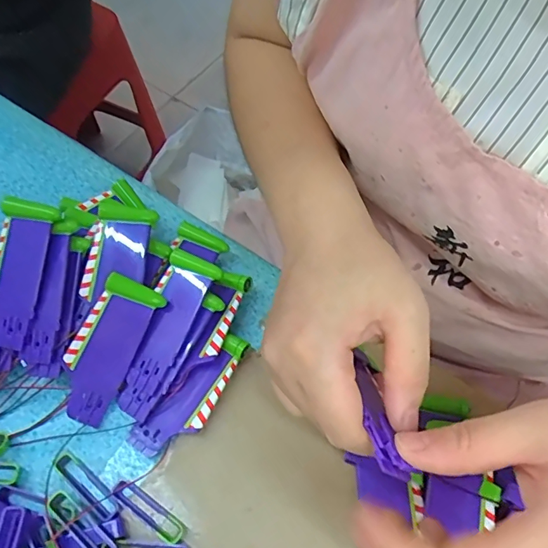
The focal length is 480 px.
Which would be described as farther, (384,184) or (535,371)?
(535,371)

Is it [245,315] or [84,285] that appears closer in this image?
[84,285]

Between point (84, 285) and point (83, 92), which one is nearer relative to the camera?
point (84, 285)

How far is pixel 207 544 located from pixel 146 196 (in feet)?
0.817

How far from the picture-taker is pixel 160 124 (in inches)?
54.85

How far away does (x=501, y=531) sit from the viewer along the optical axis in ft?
0.549

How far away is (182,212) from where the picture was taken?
1.217ft

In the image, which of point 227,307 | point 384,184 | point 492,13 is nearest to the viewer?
point 492,13

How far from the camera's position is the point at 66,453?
0.283 metres

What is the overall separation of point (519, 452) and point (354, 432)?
6.3 centimetres

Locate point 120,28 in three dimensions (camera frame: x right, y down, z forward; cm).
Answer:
(-35.7, -56.9, 110.9)

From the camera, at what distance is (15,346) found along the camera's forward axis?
291 millimetres

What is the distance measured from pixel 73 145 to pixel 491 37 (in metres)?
0.317

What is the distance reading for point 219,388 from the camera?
0.986 ft

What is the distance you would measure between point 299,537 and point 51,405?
0.556 feet

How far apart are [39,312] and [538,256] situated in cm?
28.0

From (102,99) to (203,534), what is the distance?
35.07 inches

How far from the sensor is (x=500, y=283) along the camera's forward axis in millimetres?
265

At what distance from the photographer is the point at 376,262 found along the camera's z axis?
22.0 centimetres

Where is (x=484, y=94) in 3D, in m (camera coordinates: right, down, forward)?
(0.097, -0.082, 0.219)

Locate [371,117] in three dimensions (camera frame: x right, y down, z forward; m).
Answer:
(0.052, -0.084, 0.255)

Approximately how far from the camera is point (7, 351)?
0.956 feet

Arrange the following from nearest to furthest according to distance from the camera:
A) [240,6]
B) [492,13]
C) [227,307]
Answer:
[492,13], [227,307], [240,6]
